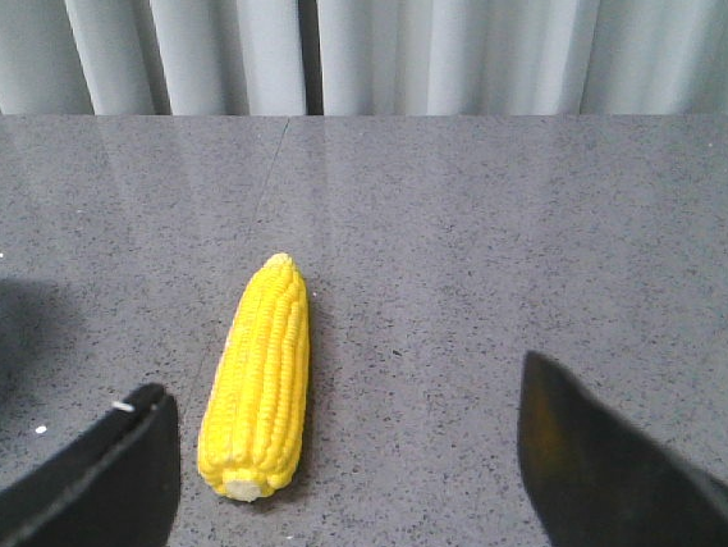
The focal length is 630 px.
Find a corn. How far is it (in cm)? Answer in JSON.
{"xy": [248, 449], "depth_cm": 29.6}
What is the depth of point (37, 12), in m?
0.674
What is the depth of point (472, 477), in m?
0.326
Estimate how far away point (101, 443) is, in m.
0.090
